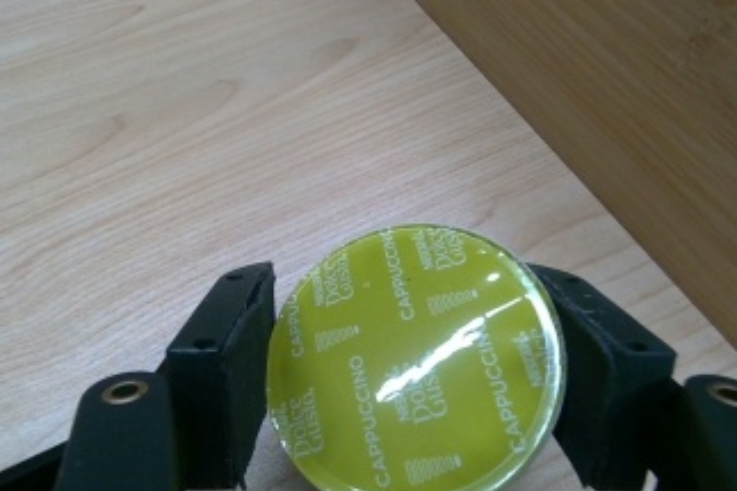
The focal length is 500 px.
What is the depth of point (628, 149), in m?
0.138
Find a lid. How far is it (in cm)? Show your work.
Location: (418, 348)
Endpoints: (282, 437), (551, 302)
Apparent span = √((551 - 282)² + (437 - 302)²) = 301 px
Physical span ≈ 4.5 cm
Distance = focal length · physical span / apparent span = 500 · 4.5 / 301 = 7.5 cm
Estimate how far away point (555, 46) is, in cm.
14.7
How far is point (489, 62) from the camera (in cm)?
17.8
